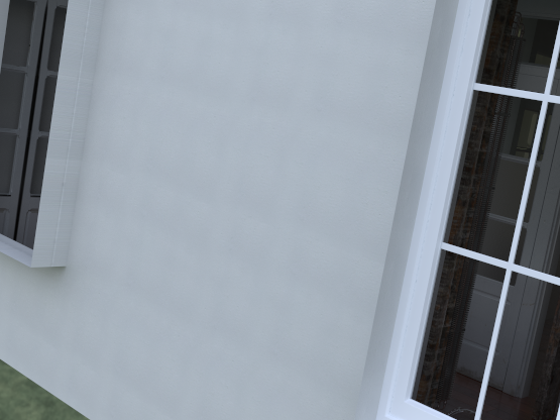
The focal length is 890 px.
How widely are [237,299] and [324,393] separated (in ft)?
1.98

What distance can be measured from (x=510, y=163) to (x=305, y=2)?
3.01 m

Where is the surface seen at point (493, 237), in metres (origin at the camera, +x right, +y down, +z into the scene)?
(1.51, 0.20, 6.26)

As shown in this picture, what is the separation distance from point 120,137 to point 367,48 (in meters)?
1.58

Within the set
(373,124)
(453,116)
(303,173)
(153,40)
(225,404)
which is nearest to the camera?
(453,116)

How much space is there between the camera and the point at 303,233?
3609mm

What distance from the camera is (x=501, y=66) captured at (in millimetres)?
4570

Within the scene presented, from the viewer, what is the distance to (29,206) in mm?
6420

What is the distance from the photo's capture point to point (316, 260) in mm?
3557

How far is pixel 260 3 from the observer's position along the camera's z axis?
3.80 meters

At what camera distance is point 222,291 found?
3.94 meters

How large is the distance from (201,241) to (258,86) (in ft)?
2.49

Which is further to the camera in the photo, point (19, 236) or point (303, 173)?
point (19, 236)

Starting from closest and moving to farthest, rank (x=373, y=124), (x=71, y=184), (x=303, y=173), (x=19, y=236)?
(x=373, y=124), (x=303, y=173), (x=71, y=184), (x=19, y=236)

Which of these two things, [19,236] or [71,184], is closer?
[71,184]

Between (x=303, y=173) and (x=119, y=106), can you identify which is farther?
(x=119, y=106)

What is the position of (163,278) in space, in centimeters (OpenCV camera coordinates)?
(-54, 32, 422)

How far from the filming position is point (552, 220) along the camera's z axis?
5.92 meters

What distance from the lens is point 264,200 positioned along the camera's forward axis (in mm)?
3763

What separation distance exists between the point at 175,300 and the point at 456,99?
1.79 metres

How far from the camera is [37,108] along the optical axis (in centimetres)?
629

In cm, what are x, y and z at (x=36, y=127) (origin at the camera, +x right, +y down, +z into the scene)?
(-170, -57, 632)

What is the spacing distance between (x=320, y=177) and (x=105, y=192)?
1446 mm
